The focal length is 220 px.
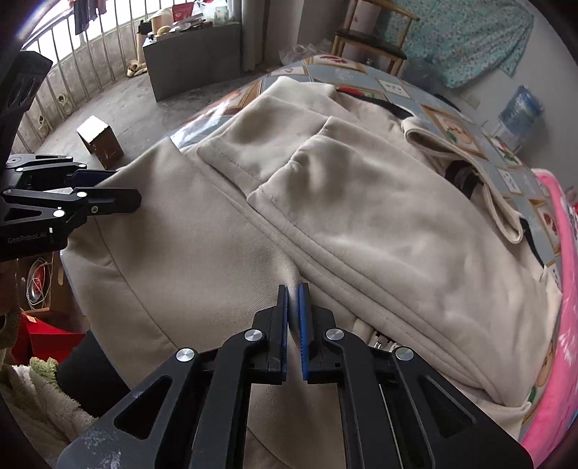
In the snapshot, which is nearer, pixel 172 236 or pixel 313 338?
pixel 313 338

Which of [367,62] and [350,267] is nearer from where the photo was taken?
[350,267]

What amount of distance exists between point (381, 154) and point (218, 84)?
1.312m

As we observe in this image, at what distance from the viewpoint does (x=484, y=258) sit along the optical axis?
0.159 metres

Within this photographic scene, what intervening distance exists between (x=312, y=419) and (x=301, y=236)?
11.2 cm

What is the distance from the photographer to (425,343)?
0.110 meters

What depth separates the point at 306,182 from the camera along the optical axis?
15.3 centimetres

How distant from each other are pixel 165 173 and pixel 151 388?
0.141 m

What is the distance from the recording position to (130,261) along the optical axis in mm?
115

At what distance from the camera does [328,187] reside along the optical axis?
158 millimetres

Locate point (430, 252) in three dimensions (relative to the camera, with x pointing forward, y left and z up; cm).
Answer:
(15.0, -10.5, -1.3)

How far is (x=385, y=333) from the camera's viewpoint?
11.6 cm

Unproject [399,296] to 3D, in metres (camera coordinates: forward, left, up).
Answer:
(0.119, -0.063, -0.036)

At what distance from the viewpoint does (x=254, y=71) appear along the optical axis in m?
1.150

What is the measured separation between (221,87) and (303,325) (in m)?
1.381

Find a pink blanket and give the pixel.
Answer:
(568, 341)

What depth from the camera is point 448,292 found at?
129mm

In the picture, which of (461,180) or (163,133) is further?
(163,133)
